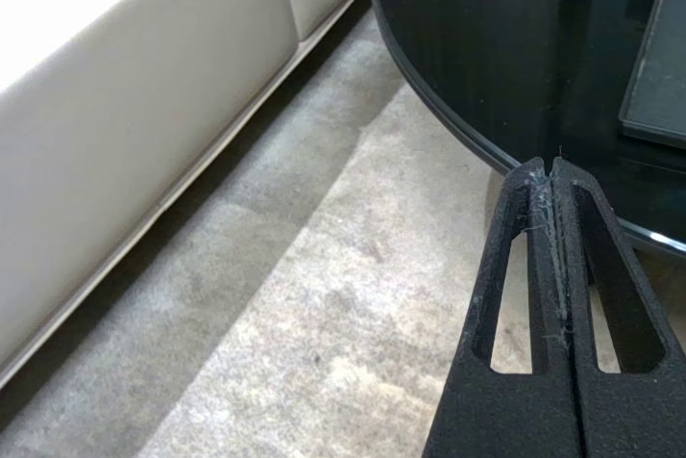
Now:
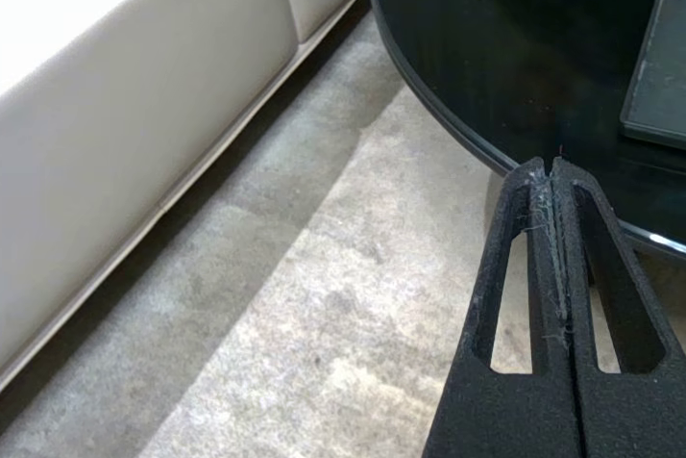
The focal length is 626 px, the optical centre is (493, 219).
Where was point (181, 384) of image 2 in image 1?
[180, 382]
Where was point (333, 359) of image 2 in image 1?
[333, 357]
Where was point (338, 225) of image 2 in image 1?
[338, 224]
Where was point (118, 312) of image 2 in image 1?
[118, 310]
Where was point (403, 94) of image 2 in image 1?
[403, 92]
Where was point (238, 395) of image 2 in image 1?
[238, 394]
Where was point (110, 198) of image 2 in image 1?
[109, 196]
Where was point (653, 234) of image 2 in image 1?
[653, 232]
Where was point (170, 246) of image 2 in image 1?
[169, 245]
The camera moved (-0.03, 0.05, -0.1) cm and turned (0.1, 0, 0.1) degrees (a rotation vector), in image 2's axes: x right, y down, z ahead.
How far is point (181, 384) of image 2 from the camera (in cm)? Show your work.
In image 1: (180, 382)
Lens distortion: small
Without the rotation = (180, 382) rotated by (-0.1, 0, -0.1) degrees = (180, 384)
Shift in x = 180 − 181 = -1 px, too small to triangulate
Depth by eye ≈ 82.2 cm
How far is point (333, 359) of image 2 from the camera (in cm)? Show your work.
In image 1: (333, 357)
Lens distortion: small
Without the rotation = (333, 357) rotated by (-0.1, 0, -0.1) degrees = (333, 358)
Shift in y = 358 − 359 = -1 px, too small to triangulate
Depth by eye ≈ 84.6 cm
